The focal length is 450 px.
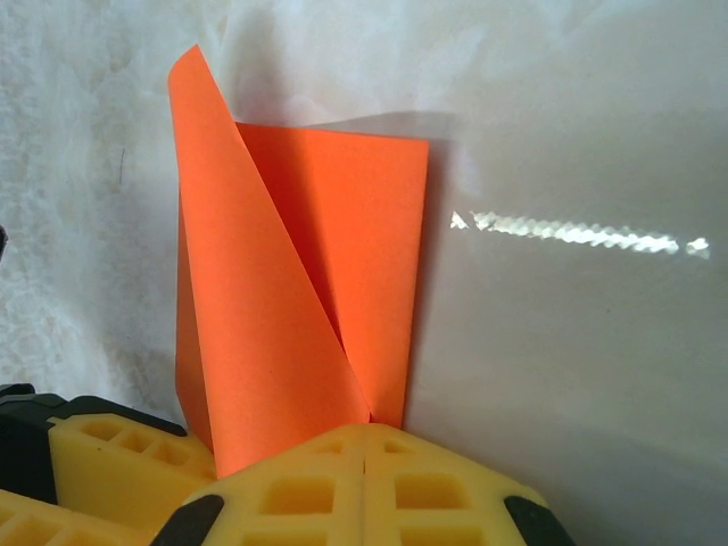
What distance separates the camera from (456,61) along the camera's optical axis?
0.071 m

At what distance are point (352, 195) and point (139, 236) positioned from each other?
0.364 ft

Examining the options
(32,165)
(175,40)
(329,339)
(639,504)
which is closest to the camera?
(639,504)

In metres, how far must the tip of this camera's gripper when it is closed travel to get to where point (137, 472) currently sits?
0.070

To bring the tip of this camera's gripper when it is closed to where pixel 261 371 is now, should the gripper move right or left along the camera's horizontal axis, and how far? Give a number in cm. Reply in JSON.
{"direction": "left", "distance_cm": 2.2}

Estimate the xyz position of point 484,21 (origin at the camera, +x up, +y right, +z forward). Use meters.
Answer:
(0.039, 0.018, 0.068)

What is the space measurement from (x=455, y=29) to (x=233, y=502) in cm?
7.9

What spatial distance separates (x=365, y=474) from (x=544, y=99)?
2.43 inches

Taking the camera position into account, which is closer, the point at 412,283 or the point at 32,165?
the point at 412,283

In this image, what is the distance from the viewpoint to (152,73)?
0.139 m

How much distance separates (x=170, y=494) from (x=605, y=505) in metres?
0.106

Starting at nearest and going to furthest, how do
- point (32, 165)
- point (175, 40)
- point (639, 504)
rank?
point (639, 504) → point (175, 40) → point (32, 165)

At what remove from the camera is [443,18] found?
0.072m

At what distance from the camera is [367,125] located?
0.085 m

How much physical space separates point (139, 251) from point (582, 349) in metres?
0.152

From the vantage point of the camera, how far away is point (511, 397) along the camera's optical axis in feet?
0.236

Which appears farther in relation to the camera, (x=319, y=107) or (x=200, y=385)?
(x=200, y=385)

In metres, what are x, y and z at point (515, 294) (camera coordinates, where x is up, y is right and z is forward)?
(-0.003, 0.024, 0.070)

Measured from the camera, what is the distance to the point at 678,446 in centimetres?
5.7

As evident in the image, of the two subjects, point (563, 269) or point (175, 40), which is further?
point (175, 40)

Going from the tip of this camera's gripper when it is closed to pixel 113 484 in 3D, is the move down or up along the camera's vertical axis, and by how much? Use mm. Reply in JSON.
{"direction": "down", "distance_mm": 21}

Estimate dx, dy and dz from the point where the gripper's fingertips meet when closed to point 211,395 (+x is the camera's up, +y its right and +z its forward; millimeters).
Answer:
(9, -35, 8)

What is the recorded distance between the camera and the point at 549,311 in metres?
0.066

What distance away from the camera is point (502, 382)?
0.239 ft

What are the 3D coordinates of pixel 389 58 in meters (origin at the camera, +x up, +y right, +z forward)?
(0.039, 0.005, 0.080)

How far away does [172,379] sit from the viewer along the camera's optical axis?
0.157 m

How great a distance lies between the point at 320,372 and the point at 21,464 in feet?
0.328
